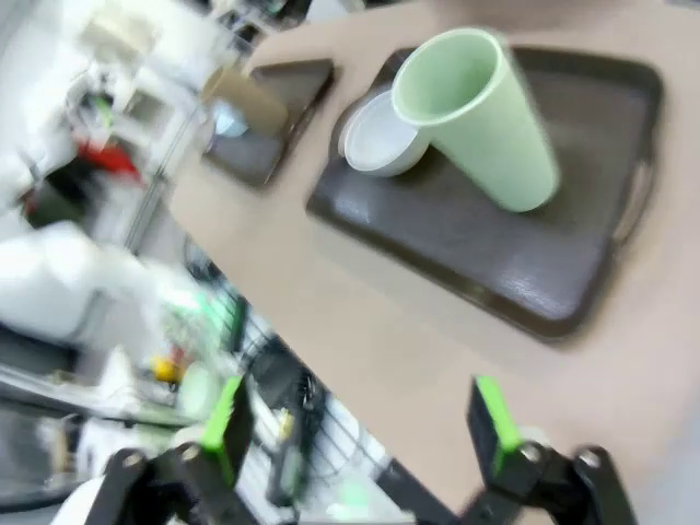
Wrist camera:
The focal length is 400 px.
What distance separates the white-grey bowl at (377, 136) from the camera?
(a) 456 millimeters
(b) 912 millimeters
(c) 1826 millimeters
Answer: a
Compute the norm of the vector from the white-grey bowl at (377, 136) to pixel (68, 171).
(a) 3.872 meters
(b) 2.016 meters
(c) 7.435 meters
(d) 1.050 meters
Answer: a
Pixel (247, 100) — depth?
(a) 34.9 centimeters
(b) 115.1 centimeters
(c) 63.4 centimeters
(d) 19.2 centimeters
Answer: c
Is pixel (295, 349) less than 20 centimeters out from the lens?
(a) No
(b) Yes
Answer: a
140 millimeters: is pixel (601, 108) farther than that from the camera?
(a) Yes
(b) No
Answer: a
